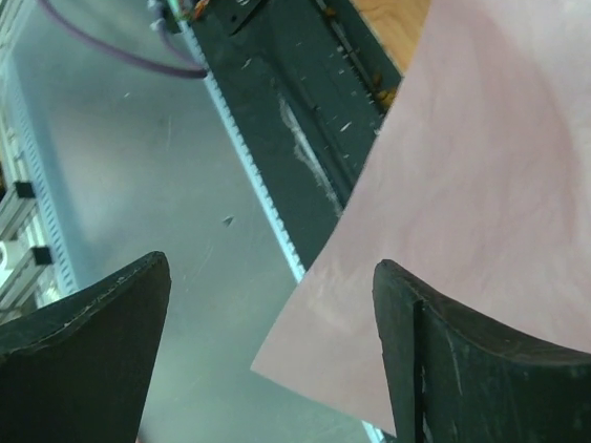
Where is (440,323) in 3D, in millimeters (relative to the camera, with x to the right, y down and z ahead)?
(28, 20, 87)

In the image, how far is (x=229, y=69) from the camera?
40.2 centimetres

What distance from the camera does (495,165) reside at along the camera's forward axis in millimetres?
257

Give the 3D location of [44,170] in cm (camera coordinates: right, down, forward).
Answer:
(-36.6, -7.4, 64.5)

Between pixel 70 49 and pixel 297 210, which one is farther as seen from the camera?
pixel 70 49

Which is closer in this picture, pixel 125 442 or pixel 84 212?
pixel 125 442

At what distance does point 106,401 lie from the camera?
0.324 feet

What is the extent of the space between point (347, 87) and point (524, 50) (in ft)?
0.406

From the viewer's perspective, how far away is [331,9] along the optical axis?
0.340 m

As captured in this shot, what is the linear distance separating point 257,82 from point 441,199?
7.80 inches

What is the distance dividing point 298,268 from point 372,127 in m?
0.124

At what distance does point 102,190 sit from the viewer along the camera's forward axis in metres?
0.547

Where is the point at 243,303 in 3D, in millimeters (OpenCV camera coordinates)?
(-47, 73, 405)

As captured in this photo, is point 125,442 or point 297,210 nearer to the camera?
point 125,442

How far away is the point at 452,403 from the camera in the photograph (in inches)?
2.95

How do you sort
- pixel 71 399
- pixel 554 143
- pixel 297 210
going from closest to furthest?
1. pixel 71 399
2. pixel 554 143
3. pixel 297 210

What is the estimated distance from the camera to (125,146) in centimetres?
51.4

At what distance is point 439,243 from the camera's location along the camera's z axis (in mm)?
270

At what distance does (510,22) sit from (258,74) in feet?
0.677

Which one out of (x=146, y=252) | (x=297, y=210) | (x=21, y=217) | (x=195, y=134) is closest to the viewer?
(x=297, y=210)

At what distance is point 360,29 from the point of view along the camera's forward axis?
326 millimetres

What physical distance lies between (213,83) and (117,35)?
0.190 m

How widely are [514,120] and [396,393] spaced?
20.0 cm
